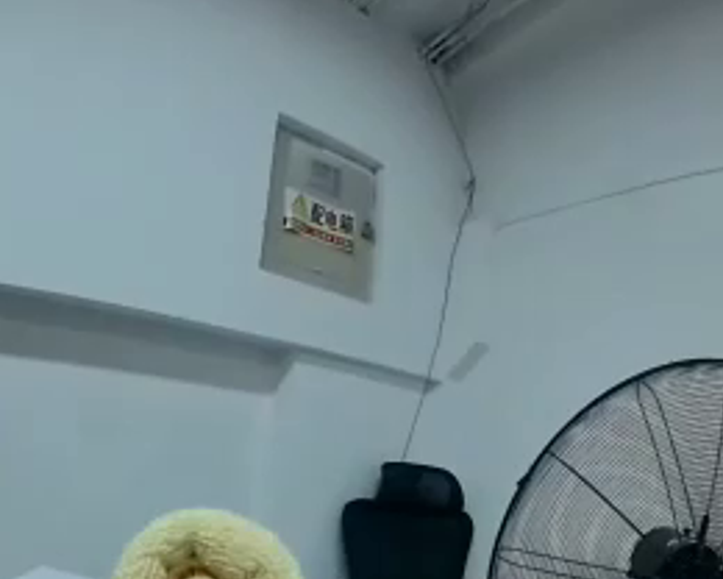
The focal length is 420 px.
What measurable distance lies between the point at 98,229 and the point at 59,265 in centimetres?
14.2

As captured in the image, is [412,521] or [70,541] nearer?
[70,541]

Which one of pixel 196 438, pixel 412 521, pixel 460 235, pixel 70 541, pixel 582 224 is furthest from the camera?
pixel 460 235

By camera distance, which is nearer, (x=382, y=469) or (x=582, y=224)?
(x=382, y=469)

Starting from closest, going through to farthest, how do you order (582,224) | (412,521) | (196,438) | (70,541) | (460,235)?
(70,541) → (196,438) → (412,521) → (582,224) → (460,235)

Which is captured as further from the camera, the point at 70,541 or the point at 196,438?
the point at 196,438

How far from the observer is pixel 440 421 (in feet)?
5.453

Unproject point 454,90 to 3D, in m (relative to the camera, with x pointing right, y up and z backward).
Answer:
(0.476, 0.962, -2.184)

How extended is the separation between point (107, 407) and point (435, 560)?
1.220 metres

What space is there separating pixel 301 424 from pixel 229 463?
0.269 meters

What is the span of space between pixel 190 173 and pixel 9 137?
50.3cm

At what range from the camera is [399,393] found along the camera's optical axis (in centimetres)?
159.1

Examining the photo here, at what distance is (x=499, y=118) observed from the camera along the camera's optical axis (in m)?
1.963

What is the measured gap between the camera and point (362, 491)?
1400mm

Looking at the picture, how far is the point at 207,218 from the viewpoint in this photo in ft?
3.891

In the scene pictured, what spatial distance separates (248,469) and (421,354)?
2.550 ft

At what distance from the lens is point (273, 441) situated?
1295 mm

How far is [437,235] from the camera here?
185.3 centimetres

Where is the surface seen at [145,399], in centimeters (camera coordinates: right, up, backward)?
(-61.5, -29.7, -108.6)

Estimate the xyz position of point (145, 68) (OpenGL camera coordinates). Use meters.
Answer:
(-0.581, 0.707, -1.176)

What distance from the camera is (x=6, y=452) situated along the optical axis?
0.784 metres

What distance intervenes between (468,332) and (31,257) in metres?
1.503

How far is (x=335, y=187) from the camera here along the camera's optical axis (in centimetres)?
158.3
